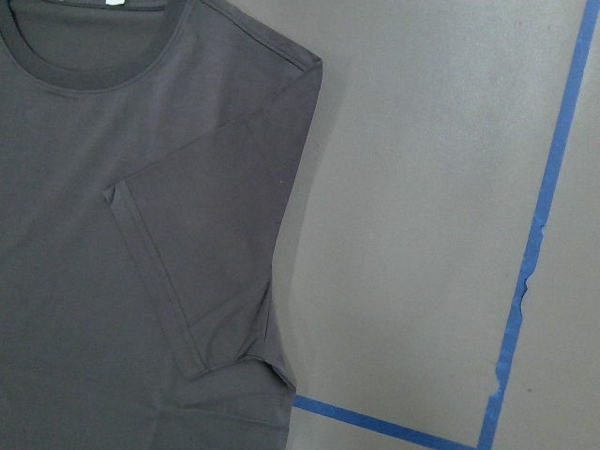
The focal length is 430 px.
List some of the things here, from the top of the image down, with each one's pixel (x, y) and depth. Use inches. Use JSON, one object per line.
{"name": "blue tape", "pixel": [565, 116], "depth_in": 12.6}
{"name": "dark gray t-shirt", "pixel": [151, 150], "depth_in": 14.5}
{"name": "blue tape", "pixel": [367, 422], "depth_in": 13.1}

